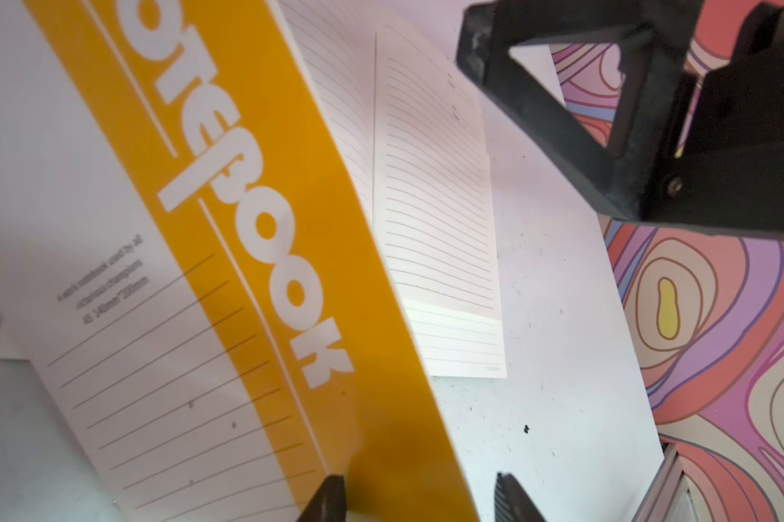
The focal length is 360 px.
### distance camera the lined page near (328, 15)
26.5cm

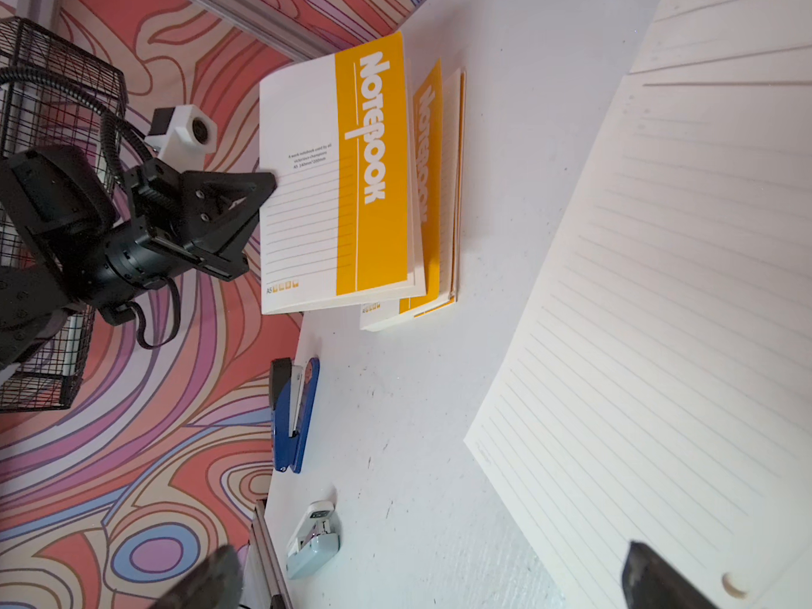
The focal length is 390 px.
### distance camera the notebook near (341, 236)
31.5cm

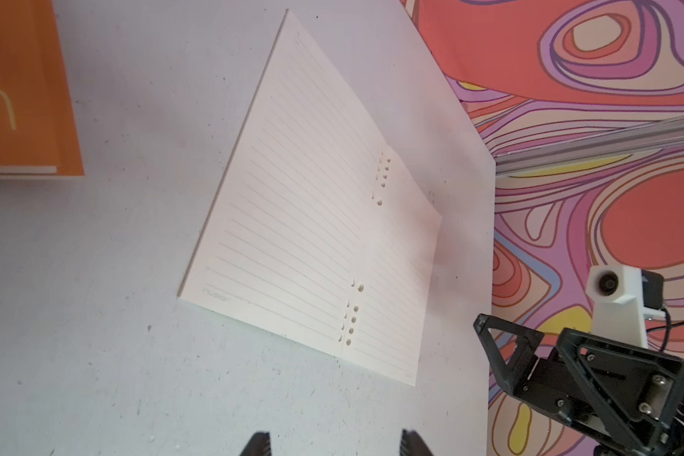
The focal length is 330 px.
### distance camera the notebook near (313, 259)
25.4cm

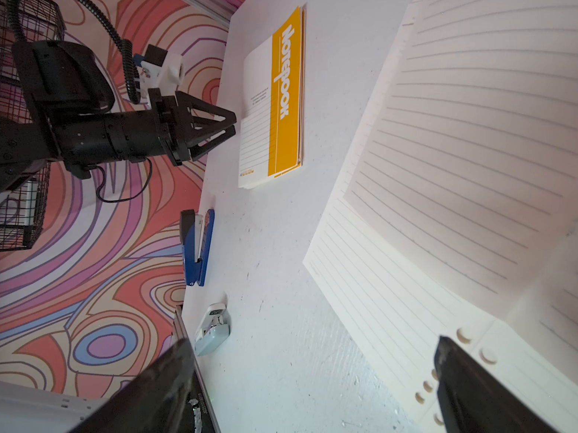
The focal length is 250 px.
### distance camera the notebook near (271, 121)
34.8cm

